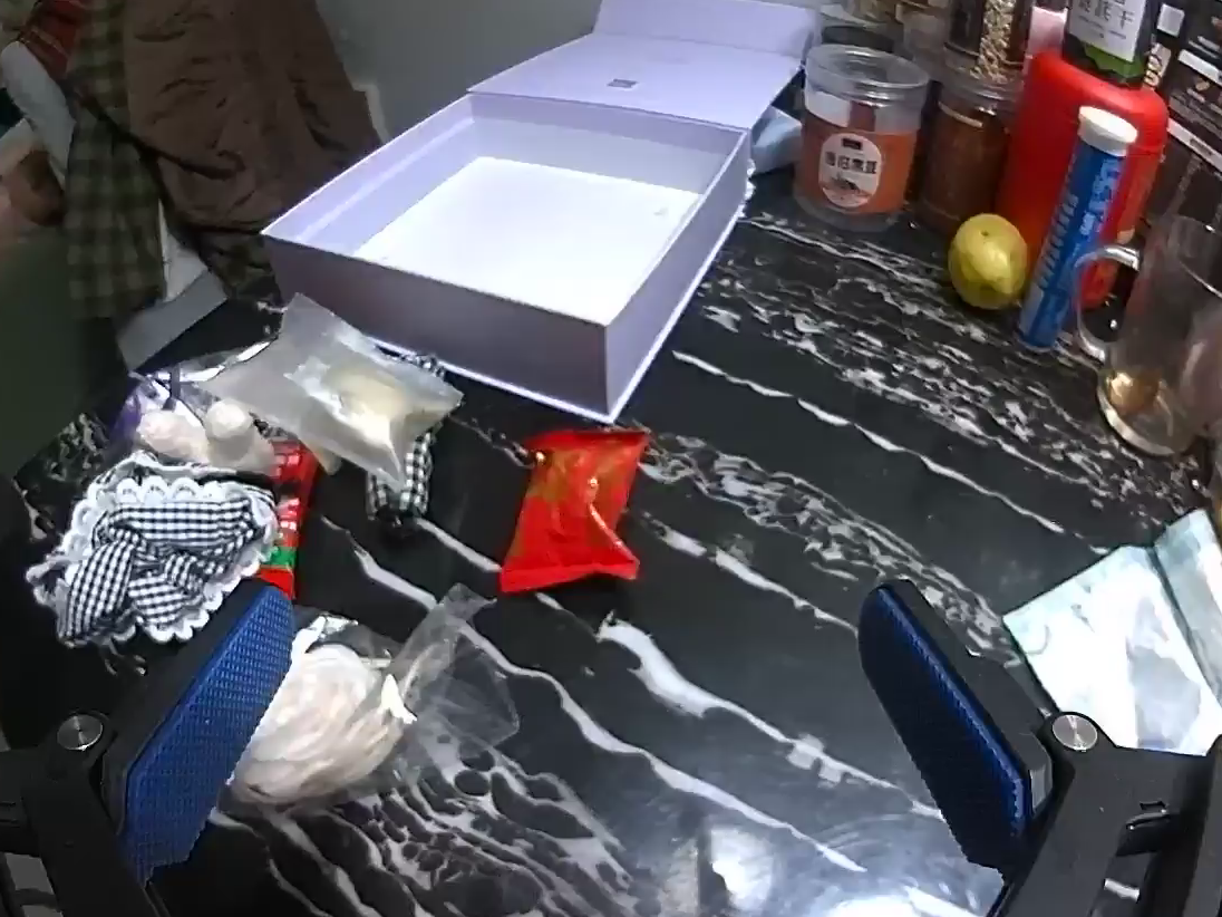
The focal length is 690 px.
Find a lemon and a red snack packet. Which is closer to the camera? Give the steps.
Lemon: pixel (990, 260), depth ≈ 34.0 cm
Red snack packet: pixel (581, 476), depth ≈ 25.8 cm
Compare the depths: 25.8 < 34.0
Answer: red snack packet
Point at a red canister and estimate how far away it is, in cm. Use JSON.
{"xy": [1039, 144], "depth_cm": 32.6}
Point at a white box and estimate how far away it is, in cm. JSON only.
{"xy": [532, 240], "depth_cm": 43.0}
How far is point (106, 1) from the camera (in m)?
0.605
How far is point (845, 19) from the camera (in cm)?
48.3
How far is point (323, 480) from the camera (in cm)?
30.1
